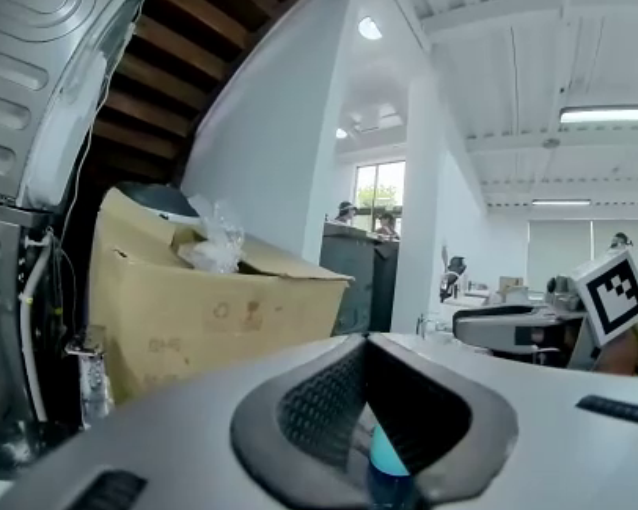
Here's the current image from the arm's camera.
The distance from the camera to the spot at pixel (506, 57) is 1.197 m.
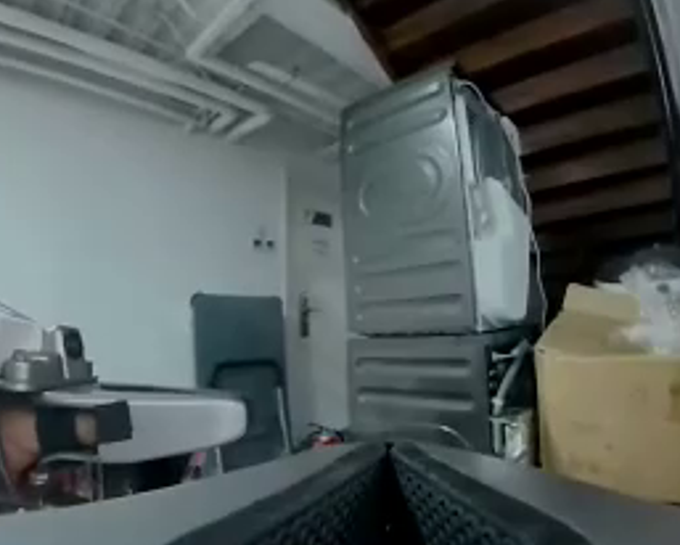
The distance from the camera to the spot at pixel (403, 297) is 1.192 m.
